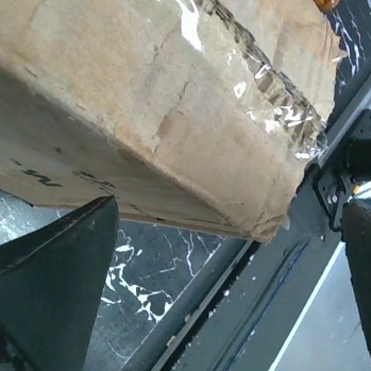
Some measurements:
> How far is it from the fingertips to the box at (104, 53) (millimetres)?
70 mm
